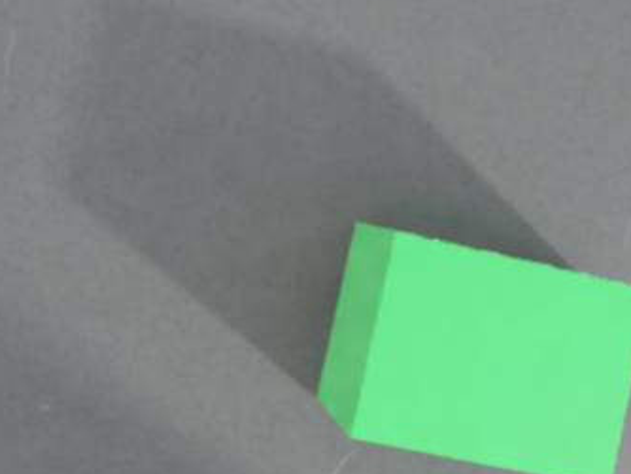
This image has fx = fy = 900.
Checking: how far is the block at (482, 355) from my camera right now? 9.8in
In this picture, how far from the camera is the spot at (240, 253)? 10.8in
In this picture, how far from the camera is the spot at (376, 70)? 11.0in
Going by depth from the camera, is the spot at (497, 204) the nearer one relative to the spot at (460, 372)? no
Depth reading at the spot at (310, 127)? 10.9in
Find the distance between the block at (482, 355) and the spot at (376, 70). 3.6in
